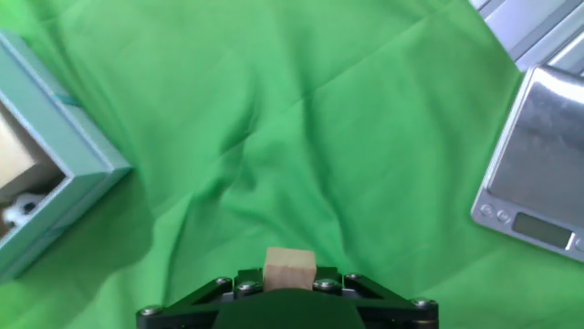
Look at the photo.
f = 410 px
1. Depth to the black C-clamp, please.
black C-clamp not visible
2. Depth estimate for the black-and-white ball, please.
31.3 centimetres
3. I'd like the distance from the camera to the scale.
30.3 centimetres
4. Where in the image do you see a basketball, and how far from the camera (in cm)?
not in the image
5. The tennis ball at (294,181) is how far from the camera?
no tennis ball visible
6. What distance separates the box at (63,137) from the camera?
29.5 centimetres
